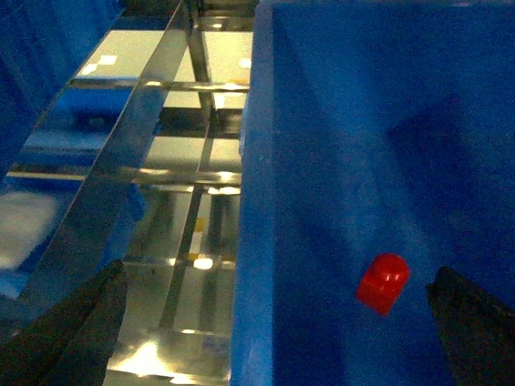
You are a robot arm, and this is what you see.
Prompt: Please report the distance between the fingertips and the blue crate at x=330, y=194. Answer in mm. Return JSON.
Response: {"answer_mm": 328}

